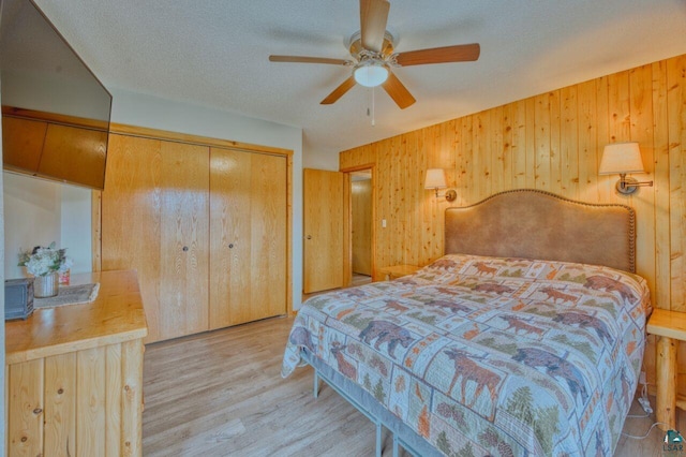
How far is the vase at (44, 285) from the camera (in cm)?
142.2
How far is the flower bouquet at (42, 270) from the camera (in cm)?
141.1
